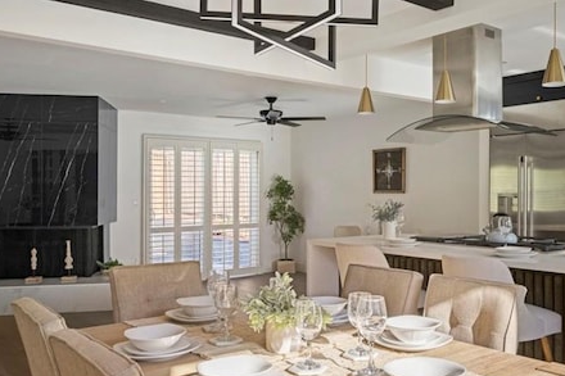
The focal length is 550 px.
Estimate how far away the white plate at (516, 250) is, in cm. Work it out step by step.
Opposite edges: (494, 251), (532, 251)
Actual span ≈ 22.2 cm
Span in the image = 532 − 494 = 38 px
Distance from the camera = focal length × actual span ÷ span in the image = 550 × 22.2 ÷ 38 = 321.3 cm
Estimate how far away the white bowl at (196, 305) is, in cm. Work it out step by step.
Opposite edges: (178, 307), (214, 303)
Actual span ≈ 14.6 cm
Span in the image = √((214 − 178)² + (307 − 303)²) = 36 px
Distance from the camera = focal length × actual span ÷ span in the image = 550 × 14.6 ÷ 36 = 223.1 cm
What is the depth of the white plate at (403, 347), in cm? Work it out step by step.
Opposite edges: (375, 340), (452, 340)
Actual span ≈ 26.1 cm
Span in the image = 452 − 375 = 77 px
Distance from the camera = focal length × actual span ÷ span in the image = 550 × 26.1 ÷ 77 = 186.4 cm
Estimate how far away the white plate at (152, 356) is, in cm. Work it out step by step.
Opposite edges: (114, 348), (199, 346)
Actual span ≈ 26.8 cm
Span in the image = √((199 − 114)² + (348 − 346)²) = 85 px
Distance from the camera = focal length × actual span ÷ span in the image = 550 × 26.8 ÷ 85 = 173.4 cm
